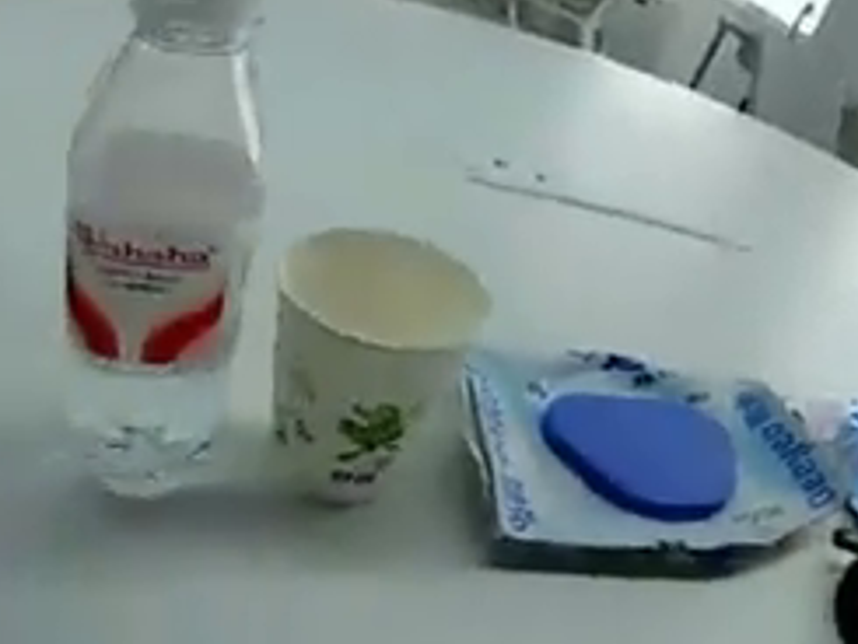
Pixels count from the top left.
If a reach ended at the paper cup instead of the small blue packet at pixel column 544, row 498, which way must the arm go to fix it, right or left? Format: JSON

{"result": "right"}

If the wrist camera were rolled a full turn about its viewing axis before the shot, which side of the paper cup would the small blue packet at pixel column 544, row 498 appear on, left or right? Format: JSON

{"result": "right"}

